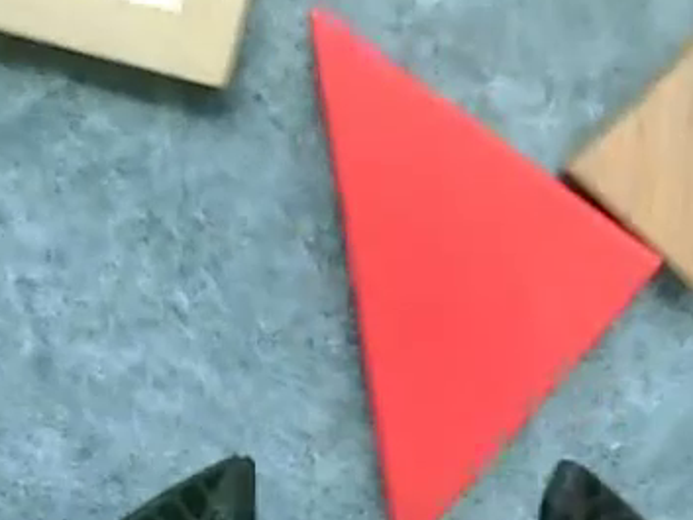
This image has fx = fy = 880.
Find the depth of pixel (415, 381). Approx. 15.2 cm.
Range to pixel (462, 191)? Approx. 14.5 cm.
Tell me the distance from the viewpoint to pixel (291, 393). Approx. 16.0 cm.
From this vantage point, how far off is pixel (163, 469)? Approx. 16.3 cm.
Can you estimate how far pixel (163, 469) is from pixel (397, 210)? Approx. 6.6 cm.
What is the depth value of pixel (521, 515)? Approx. 16.5 cm.
